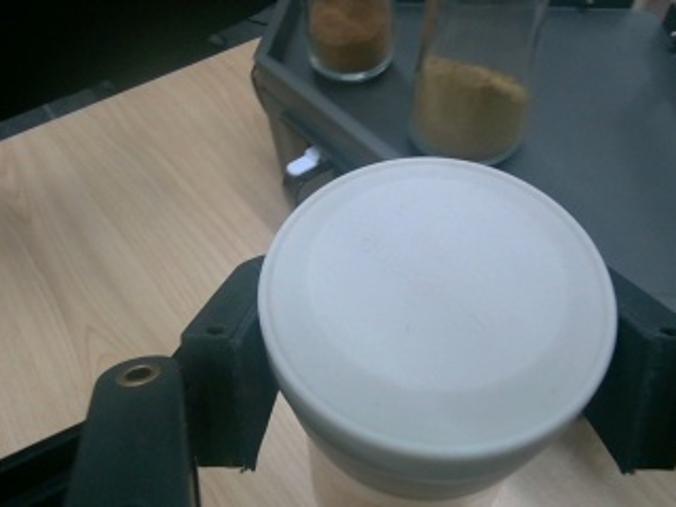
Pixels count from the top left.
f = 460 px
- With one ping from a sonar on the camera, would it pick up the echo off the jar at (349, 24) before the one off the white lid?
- No
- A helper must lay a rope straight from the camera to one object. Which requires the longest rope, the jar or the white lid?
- The jar
